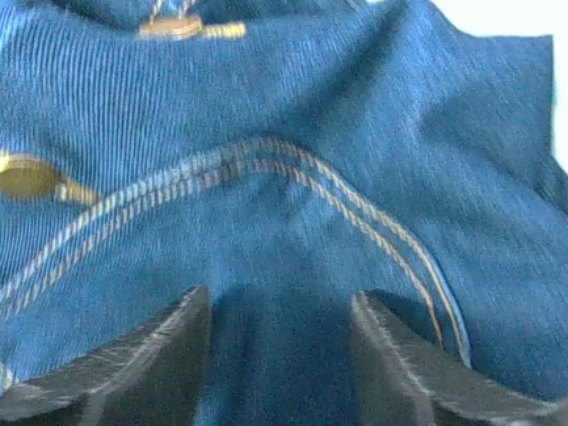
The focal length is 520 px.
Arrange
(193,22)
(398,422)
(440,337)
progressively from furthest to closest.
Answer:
(193,22)
(440,337)
(398,422)

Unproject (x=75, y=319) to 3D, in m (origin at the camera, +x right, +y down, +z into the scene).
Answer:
(-0.058, 0.030, 0.144)

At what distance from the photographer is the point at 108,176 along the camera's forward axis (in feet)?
0.47

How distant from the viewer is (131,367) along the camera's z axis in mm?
87

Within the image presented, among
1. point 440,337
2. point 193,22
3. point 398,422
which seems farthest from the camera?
point 193,22

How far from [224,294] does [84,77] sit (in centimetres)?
6.7

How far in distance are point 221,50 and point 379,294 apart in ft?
0.25

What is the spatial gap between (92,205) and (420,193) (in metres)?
0.09

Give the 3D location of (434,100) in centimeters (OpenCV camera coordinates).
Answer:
(3.9, -2.9, 13.4)

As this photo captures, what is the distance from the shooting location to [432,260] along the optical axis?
0.428 feet

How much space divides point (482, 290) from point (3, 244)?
130 millimetres

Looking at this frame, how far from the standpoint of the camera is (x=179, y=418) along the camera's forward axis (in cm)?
11.0

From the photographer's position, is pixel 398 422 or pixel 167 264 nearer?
pixel 398 422

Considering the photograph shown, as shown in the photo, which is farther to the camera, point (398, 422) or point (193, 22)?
point (193, 22)

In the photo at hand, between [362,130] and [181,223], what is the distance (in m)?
0.06

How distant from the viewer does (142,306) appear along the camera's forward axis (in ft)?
0.48

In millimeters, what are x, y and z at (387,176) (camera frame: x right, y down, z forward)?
(28, -10, 140)

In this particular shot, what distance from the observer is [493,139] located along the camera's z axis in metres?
0.13

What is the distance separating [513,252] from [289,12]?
93 millimetres

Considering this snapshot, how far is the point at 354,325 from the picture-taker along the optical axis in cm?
12.7

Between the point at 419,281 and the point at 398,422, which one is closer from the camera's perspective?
the point at 398,422

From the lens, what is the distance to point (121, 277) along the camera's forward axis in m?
0.15

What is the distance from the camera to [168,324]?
0.11m
